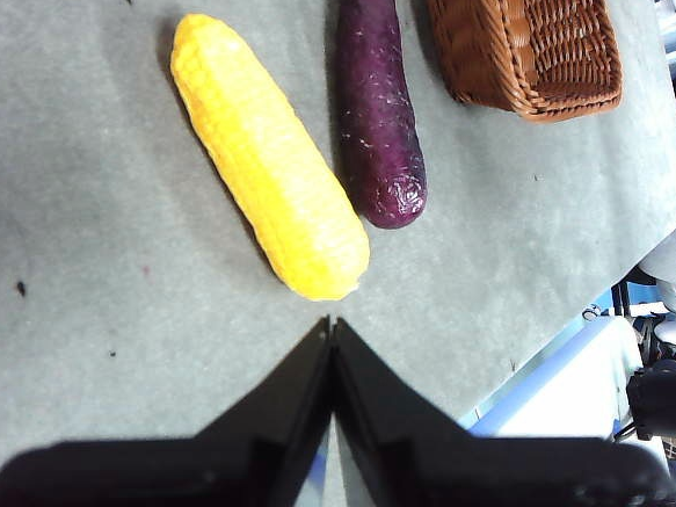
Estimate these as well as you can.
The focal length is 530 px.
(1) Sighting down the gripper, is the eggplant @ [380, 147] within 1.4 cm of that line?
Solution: No.
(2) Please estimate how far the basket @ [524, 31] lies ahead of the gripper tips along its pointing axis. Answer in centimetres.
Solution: 34.9 cm or so.
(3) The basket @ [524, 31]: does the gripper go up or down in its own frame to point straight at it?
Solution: The gripper should go up.
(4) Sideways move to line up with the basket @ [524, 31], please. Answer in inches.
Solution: Something like 6.3 in to the right.
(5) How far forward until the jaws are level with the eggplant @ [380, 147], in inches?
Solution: Looks like 5.8 in.
